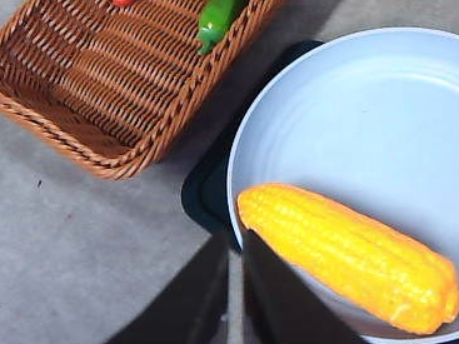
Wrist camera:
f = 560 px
A vertical line starts at the photo's centre and slides sideways. To reach a side edge without ever crossing the corn, which way should it slide, left or right?
Left
Should a person facing the camera turn right to look at the plate at pixel [415, 125]?
No
